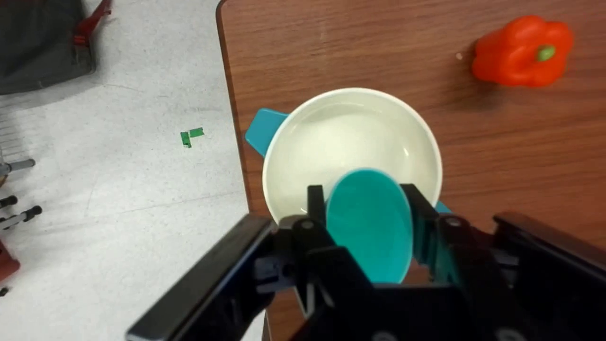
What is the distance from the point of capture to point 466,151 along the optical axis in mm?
296

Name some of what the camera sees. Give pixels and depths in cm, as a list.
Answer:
- cup (372, 225): 18.2 cm

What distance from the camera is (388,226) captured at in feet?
0.58

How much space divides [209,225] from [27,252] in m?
0.61

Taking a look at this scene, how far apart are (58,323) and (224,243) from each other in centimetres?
141.7

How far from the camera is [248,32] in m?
0.28

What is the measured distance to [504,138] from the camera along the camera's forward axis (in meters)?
0.29

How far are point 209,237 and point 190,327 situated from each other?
42.25 inches

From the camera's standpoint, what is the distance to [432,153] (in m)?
0.23

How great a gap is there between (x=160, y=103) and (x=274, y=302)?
871mm

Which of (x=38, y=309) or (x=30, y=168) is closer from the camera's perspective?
(x=30, y=168)

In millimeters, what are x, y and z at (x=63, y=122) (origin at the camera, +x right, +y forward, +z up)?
(-723, 1050, 144)

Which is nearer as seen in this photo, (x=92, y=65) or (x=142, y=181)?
(x=92, y=65)

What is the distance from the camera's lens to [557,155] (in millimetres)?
295

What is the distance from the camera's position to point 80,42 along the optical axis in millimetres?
900

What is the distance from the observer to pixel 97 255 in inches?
44.33

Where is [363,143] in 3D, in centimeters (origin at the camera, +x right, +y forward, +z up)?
(5.2, 29.6, 2.3)

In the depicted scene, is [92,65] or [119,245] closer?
[92,65]
